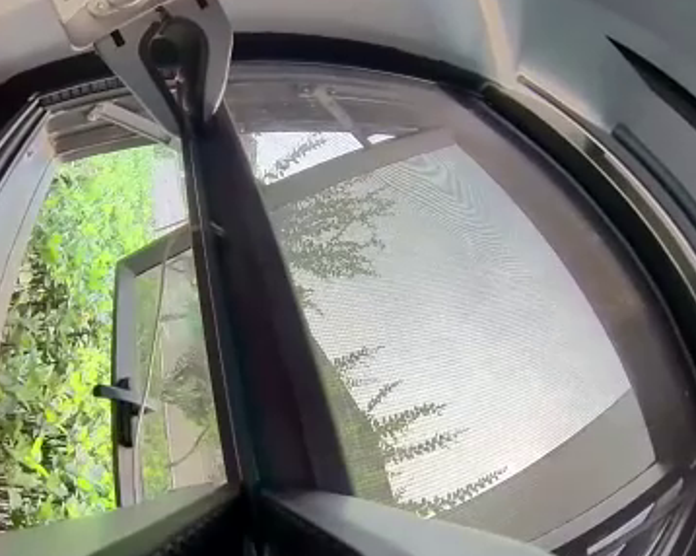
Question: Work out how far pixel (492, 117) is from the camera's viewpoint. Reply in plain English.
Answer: Somewhere near 545 millimeters.

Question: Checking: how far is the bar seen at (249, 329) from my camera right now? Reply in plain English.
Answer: It's 120 millimeters away.

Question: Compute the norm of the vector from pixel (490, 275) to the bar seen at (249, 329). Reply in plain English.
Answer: Roughly 430 millimeters.

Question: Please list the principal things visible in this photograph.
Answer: Window frames, glass panes, a mesh screen, a dark upright bar, a black handle, green foliage

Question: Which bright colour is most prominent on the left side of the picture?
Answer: Green

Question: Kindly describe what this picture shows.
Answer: The picture shows a close, distorted view of a dark-framed window with an open pane on the left, a mesh-covered section on the right, and greenery outside.

